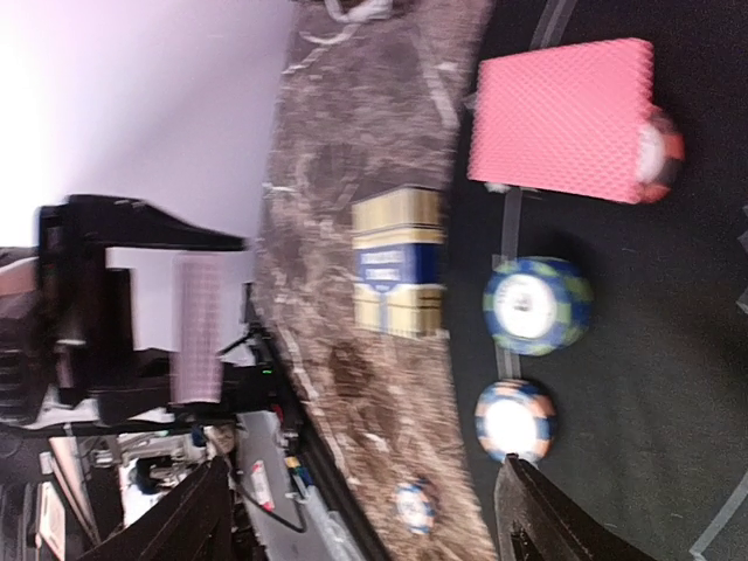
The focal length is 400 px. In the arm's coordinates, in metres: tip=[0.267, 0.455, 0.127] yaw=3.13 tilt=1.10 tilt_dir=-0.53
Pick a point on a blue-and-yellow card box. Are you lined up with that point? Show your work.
Blue-and-yellow card box: at (399, 236)
Spot straight below the gripper: (587, 402)
Gap right in the picture ≈ -0.114 m
Gap up in the picture ≈ 0.080 m
Picture right, in the arm's axes = (cos(yaw), sin(yaw)) = (cos(3.13), sin(3.13)) = (-1.000, 0.012)
Picture up, in the arm's axes = (-sin(yaw), cos(yaw)) = (-0.012, -1.000)
Move = gap right * picture right + gap up * picture up = -0.114 * (-1.000, 0.012) + 0.080 * (-0.012, -1.000) = (0.113, -0.081) m
Goal = tip + move = (0.267, 0.455) + (0.113, -0.081) = (0.380, 0.374) m
Distance to move = sqrt(0.113^2 + (-0.081)^2) = 0.139 m
Lined up (within 0.02 m)? 0.139 >= 0.02, so no
